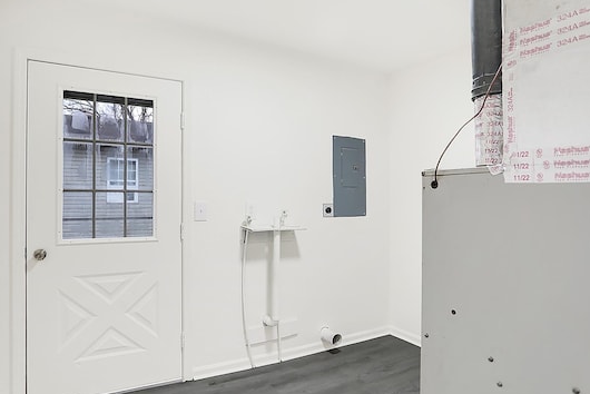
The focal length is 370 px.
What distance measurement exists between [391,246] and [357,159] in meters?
0.92

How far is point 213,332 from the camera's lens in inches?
103

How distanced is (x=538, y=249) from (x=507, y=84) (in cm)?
38

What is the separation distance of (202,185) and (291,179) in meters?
0.75

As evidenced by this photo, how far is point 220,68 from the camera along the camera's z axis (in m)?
2.71

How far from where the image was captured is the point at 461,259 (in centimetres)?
100

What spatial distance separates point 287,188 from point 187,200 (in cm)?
83

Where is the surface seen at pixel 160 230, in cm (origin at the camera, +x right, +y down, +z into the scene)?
(-91, 23, 244)

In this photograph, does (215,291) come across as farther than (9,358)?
Yes

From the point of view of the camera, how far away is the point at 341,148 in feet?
10.8

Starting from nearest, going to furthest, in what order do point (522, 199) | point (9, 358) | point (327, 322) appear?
point (522, 199) < point (9, 358) < point (327, 322)

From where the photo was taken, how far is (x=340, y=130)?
3.29 metres

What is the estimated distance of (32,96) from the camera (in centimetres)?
211

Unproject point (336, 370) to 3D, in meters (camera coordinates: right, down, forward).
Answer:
(0.32, 1.32, 2.76)

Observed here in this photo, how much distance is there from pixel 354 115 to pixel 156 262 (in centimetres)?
213

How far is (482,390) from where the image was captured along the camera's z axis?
933mm

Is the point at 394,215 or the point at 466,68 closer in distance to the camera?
the point at 466,68

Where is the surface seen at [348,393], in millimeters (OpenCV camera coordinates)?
(358, 1313, 2421)

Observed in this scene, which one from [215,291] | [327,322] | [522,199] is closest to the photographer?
[522,199]

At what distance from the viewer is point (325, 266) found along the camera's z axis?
3189 millimetres

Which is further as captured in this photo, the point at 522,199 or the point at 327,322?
the point at 327,322

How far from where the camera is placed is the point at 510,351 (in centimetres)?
88

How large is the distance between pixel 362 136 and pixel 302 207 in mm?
941
